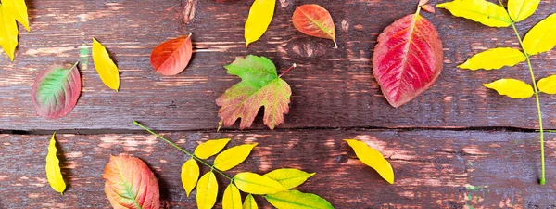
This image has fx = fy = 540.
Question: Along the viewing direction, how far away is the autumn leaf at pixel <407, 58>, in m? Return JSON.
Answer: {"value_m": 0.408}

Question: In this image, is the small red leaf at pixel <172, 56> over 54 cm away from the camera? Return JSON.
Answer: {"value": false}

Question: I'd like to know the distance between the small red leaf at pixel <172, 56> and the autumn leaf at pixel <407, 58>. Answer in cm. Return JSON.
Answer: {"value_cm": 17.9}

